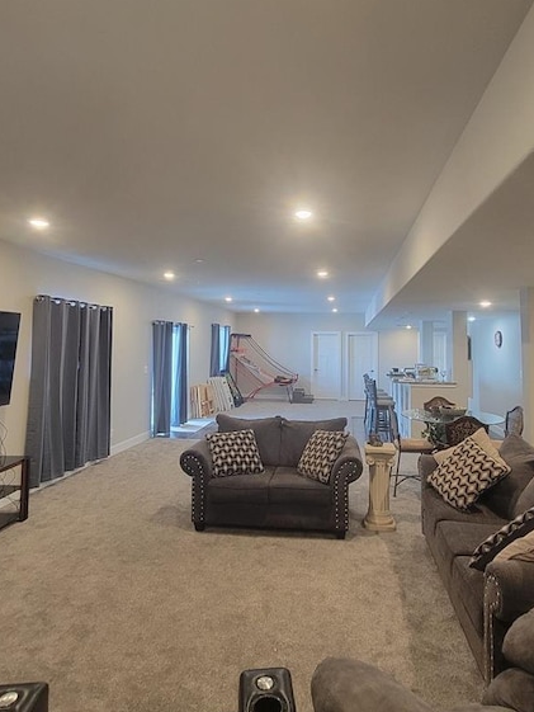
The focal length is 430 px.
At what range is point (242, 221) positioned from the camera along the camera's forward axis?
321 centimetres

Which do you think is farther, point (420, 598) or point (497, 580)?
point (420, 598)

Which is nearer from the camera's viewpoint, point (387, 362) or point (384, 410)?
point (384, 410)

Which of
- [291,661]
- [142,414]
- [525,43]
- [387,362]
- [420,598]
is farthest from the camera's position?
[387,362]

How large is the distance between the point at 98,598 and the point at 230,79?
291cm

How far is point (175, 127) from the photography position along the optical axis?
1.82 metres

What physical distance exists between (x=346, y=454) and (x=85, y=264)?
3.82 meters

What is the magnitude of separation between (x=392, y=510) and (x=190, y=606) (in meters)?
2.15

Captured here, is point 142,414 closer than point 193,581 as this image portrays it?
No

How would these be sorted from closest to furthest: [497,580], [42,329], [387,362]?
[497,580] < [42,329] < [387,362]

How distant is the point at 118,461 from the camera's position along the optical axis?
5826 mm

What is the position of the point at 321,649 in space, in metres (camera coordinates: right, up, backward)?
(0.28, -1.44, -2.28)

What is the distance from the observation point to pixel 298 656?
87.7 inches

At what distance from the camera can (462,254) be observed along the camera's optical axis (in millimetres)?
2442

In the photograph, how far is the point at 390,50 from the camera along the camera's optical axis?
1.28m

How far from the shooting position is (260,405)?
11.2 m

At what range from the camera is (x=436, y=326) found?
31.4ft

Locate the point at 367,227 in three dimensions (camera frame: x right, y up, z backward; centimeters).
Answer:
(80, 104, -332)

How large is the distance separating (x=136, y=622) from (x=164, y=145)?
99.7 inches

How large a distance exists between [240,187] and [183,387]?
6.34m

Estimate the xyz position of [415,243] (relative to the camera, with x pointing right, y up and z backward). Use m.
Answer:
(1.12, 0.87, -3.14)

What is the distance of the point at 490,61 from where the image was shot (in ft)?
4.31

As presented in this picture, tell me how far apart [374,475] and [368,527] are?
1.39 feet
